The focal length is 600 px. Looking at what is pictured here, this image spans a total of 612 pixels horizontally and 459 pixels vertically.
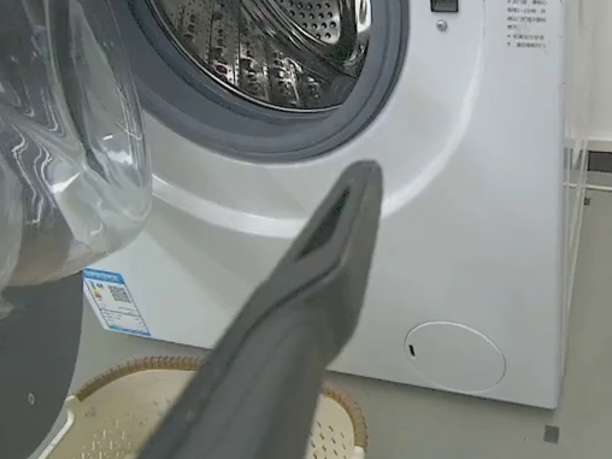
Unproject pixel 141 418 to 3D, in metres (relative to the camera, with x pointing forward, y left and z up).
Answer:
(0.701, 0.159, -0.188)

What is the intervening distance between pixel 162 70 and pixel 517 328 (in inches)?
17.80

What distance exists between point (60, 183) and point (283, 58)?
576mm

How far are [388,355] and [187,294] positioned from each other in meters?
0.254

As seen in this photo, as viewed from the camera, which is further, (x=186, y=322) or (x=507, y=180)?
(x=186, y=322)

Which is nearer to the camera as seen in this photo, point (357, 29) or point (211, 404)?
point (211, 404)

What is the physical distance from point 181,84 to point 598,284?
1.985 feet

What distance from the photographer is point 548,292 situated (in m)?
0.536

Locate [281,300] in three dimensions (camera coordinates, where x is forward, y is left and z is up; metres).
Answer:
(0.088, 0.003, -0.010)

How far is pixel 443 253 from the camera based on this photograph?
56.6 centimetres

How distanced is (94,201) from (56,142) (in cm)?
4.2

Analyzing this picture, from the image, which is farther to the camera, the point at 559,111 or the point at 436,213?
the point at 436,213

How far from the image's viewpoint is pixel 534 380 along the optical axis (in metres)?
0.622

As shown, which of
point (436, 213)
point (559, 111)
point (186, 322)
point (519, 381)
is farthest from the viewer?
point (186, 322)

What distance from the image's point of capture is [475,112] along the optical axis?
0.458 meters

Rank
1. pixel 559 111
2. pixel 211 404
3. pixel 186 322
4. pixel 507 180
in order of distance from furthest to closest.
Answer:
pixel 186 322 → pixel 507 180 → pixel 559 111 → pixel 211 404

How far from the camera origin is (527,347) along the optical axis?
59.4cm

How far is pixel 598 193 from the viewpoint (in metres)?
0.941

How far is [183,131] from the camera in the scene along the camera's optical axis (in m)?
0.655

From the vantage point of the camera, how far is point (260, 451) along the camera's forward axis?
0.072m

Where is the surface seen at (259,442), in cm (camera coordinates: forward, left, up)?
(7.2, 0.4, -2.3)

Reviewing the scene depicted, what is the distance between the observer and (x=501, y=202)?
0.499m

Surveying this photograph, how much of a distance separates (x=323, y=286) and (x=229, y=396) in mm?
21
